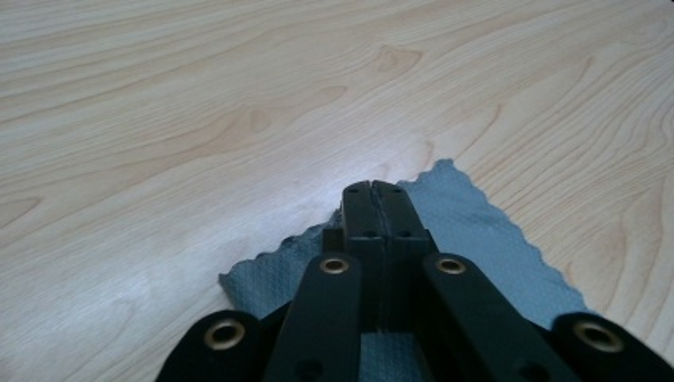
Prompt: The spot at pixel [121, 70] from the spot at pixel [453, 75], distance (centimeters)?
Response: 20.4 cm

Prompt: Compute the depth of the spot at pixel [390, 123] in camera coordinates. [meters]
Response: 0.204 m

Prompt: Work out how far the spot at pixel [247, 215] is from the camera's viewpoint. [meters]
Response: 0.163 m

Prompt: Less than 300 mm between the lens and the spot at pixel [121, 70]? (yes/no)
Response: yes

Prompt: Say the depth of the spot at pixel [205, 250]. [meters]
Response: 0.153 m

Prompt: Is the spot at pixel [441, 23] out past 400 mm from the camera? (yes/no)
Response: no

